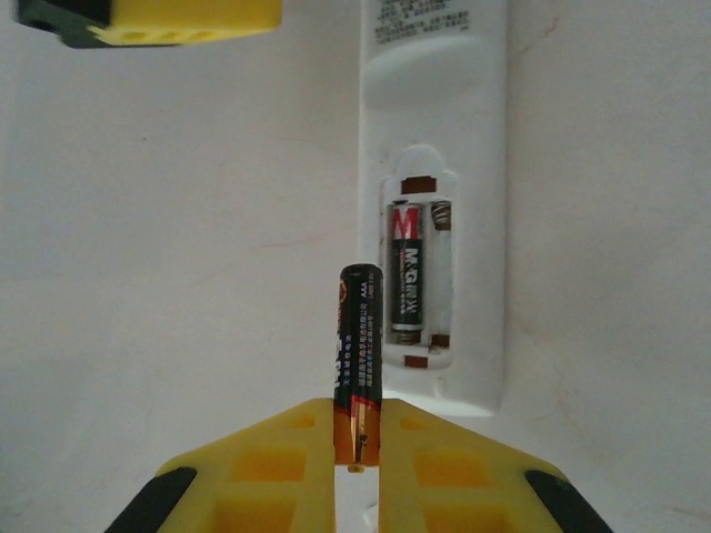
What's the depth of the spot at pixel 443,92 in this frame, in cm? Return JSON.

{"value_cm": 13.5}

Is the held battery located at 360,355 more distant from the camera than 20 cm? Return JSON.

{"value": false}

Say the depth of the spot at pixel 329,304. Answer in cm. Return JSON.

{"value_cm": 17.5}

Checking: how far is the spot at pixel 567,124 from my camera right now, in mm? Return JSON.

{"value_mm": 135}

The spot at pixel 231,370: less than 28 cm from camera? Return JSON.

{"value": true}

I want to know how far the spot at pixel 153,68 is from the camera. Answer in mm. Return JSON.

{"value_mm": 225}

